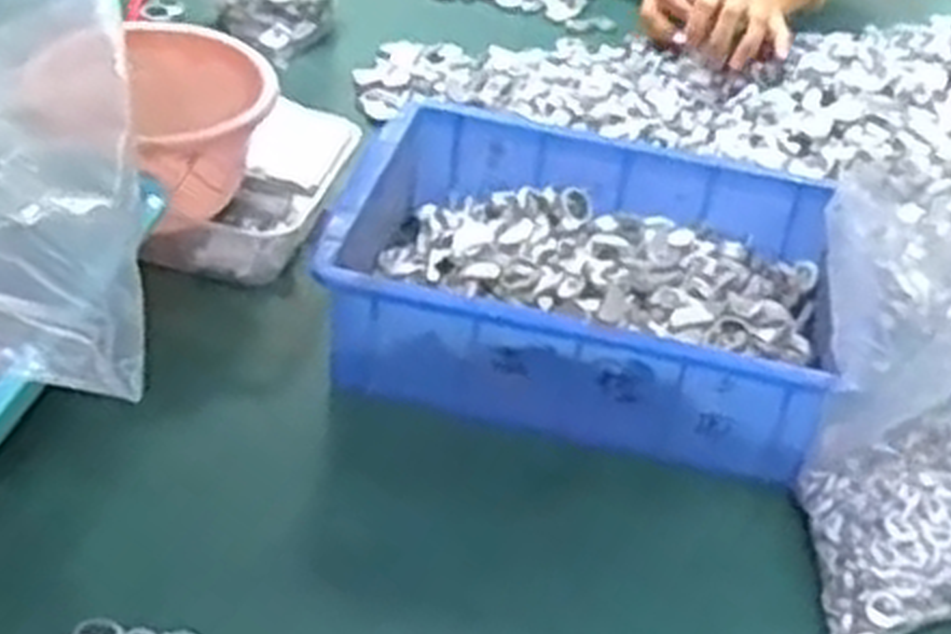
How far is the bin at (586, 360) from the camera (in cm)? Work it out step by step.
Endpoints: (308, 264), (834, 378)
Real size ≈ 32.0 cm
Size in the image = √((834 − 308)² + (378 − 264)²) = 538 px
Focal length ≈ 1340 px
Distance = focal length × real size / size in the image = 1340 × 32.0 / 538 = 79.7 cm
